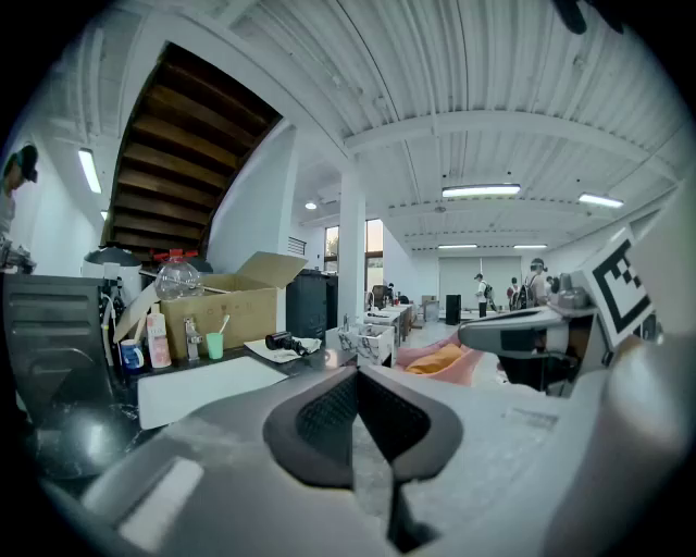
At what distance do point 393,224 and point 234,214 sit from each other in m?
3.273

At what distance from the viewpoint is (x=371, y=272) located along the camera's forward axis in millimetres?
5015

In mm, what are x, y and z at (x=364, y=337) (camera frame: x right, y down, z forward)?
(87, 382, 1122)

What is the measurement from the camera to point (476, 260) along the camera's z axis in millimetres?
4520

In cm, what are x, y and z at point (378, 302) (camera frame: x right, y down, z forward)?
(50.4, 36.9, 307.9)

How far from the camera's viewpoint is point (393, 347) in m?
1.408

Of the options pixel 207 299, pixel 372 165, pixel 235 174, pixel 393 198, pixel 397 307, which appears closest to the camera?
pixel 207 299

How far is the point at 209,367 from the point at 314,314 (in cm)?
109.1

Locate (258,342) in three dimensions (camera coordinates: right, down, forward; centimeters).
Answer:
(-45.8, 28.5, 71.1)

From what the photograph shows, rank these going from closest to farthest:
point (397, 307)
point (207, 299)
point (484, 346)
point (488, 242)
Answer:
1. point (484, 346)
2. point (207, 299)
3. point (397, 307)
4. point (488, 242)

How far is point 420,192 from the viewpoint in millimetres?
2566

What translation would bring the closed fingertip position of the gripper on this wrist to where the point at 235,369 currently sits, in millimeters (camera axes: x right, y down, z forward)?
(-417, 247, 355)

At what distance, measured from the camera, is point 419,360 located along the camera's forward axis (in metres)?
1.188

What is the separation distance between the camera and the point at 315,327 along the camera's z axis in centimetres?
152.1

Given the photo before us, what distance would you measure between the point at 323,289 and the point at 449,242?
426.0 cm

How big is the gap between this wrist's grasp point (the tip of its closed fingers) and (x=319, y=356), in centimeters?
60.5

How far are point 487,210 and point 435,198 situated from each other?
51.95 inches

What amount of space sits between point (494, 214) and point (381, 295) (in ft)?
10.374

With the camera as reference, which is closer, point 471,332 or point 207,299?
point 471,332

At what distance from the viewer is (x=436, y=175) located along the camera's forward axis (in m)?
2.055

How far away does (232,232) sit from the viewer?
1.554m

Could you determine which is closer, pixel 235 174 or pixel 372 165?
pixel 235 174

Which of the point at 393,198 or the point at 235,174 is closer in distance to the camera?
the point at 235,174

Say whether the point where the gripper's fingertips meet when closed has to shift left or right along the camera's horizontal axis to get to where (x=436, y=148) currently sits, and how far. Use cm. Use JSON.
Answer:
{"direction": "right", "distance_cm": 99.3}

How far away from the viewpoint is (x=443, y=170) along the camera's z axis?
6.296 feet

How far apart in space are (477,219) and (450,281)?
2.272 meters

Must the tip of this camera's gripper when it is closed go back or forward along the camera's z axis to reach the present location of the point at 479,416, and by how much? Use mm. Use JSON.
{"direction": "back", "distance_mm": 66}
